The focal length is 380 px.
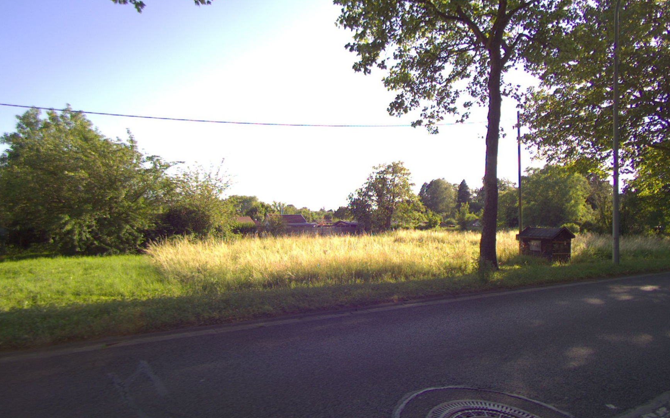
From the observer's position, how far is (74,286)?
1279cm

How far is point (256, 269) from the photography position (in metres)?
15.2

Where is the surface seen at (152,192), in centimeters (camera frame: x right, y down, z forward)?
(-1512, -129, 3142)

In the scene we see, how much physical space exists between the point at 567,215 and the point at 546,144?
56875mm

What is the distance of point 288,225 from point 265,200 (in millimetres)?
13001

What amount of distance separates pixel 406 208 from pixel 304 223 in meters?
18.0

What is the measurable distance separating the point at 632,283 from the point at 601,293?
2.15 metres

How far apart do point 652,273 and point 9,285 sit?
19640 millimetres

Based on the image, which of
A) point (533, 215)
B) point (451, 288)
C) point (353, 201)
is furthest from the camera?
point (533, 215)

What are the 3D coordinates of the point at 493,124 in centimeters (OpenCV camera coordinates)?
(439, -225, 1066)

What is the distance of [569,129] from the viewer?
65.1ft

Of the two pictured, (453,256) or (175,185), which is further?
(175,185)

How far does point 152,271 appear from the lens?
592 inches

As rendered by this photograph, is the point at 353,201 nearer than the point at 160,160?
No

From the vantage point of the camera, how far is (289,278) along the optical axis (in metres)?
14.8

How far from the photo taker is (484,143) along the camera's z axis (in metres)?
10.9

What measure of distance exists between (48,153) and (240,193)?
1364cm

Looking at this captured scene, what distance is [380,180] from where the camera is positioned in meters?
57.4

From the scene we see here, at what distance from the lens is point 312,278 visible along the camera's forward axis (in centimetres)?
1517

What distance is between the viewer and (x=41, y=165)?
24.6m

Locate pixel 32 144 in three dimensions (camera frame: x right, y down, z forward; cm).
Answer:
(-2274, -463, 2843)

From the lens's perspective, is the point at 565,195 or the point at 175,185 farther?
the point at 565,195

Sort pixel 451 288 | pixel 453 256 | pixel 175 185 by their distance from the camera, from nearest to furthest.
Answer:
1. pixel 451 288
2. pixel 453 256
3. pixel 175 185
